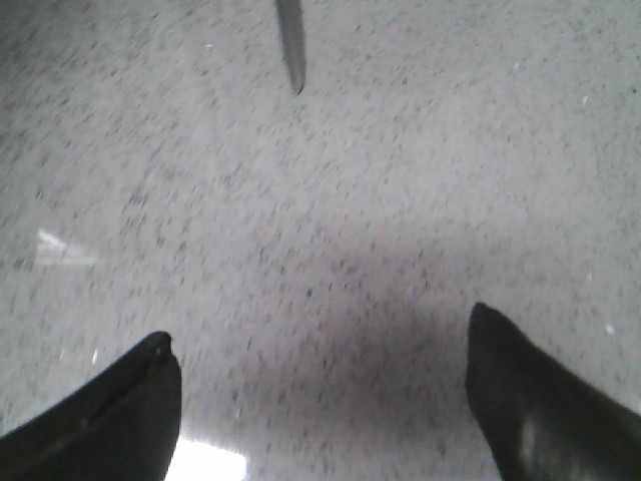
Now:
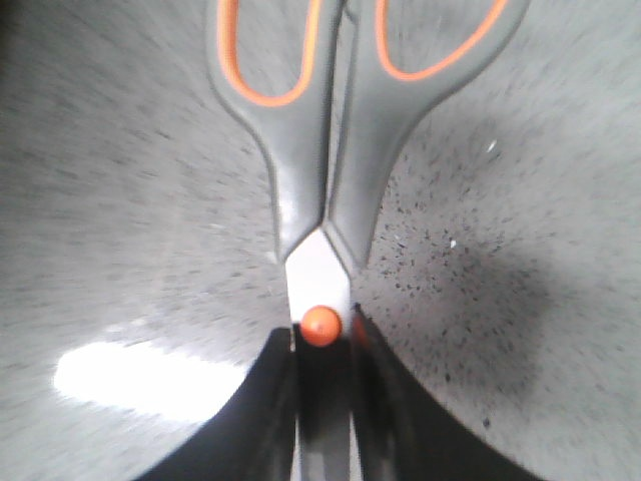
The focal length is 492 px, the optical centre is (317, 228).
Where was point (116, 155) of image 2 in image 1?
out of view
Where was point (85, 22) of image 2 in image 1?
out of view
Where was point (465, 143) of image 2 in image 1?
out of view
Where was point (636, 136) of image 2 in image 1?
out of view
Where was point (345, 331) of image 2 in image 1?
moved
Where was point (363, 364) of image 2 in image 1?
on the gripper
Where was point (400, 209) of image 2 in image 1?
out of view
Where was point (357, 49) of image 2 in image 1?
out of view
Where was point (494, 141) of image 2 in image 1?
out of view
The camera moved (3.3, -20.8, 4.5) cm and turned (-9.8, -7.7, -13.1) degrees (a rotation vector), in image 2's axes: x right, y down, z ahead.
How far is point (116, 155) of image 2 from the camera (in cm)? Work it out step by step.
Same point in image 1: out of view, so can't triangulate
Estimated depth ≈ 23.8 cm
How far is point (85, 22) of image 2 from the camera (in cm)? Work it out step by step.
Same point in image 1: out of view, so can't triangulate
Estimated depth ≈ 24.3 cm
